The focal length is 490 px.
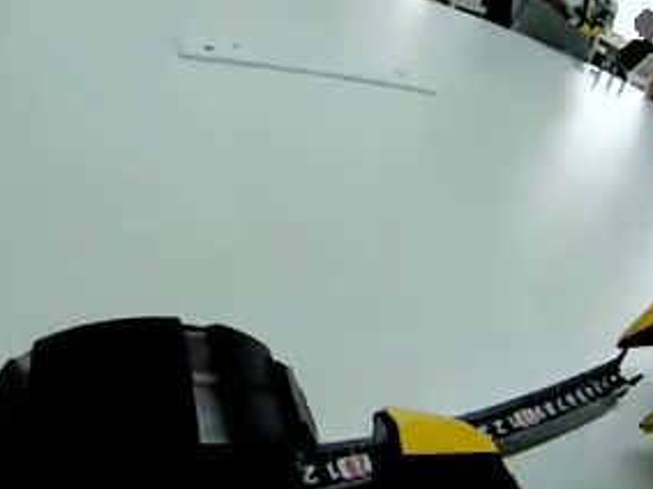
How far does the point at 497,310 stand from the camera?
0.303m

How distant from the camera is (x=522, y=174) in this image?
482mm

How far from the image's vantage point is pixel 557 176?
51.7 cm

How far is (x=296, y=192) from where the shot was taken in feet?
1.055

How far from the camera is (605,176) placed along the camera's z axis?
1.954ft

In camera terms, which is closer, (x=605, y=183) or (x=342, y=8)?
(x=605, y=183)

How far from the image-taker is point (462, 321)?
0.933 ft

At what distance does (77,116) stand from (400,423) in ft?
1.006

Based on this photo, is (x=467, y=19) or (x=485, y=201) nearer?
(x=485, y=201)

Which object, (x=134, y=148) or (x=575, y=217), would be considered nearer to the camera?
(x=134, y=148)

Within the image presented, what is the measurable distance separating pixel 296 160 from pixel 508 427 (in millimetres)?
232

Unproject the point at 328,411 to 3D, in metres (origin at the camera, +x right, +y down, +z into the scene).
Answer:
(0.004, 0.075, 0.211)

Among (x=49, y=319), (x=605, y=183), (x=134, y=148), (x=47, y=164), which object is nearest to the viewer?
(x=49, y=319)

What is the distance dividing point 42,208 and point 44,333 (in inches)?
3.32

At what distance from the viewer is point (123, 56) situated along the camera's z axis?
1.304 ft

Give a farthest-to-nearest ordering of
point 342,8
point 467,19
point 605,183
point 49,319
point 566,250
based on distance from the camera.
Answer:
point 467,19 → point 342,8 → point 605,183 → point 566,250 → point 49,319

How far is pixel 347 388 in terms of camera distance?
0.223 meters

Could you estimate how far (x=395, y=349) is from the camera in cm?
25.1

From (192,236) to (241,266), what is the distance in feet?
0.106

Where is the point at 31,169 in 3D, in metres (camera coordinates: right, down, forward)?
(-0.176, -0.044, 0.251)

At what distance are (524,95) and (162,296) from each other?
0.714m

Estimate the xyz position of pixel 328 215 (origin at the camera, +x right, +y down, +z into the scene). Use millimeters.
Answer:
(2, -18, 315)

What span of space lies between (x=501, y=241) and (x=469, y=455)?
294 millimetres
